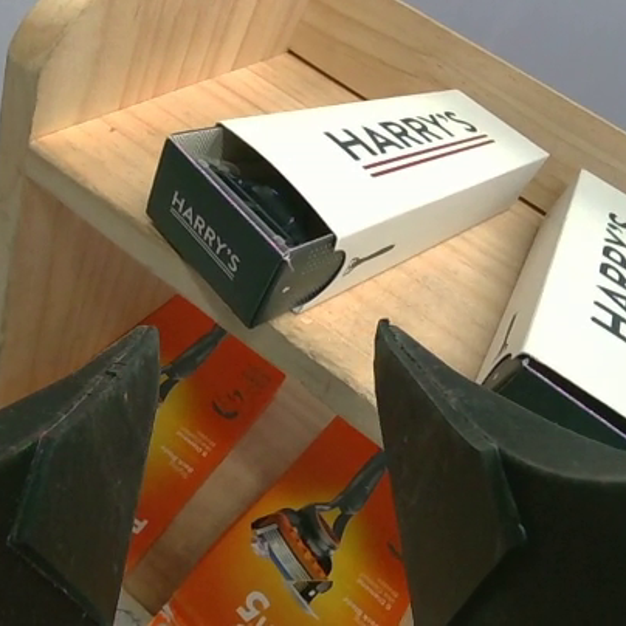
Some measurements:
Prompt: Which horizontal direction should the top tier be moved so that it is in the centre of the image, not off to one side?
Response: right

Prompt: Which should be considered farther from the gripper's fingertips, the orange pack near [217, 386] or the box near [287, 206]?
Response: orange pack

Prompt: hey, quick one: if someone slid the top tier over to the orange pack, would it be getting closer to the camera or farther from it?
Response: farther

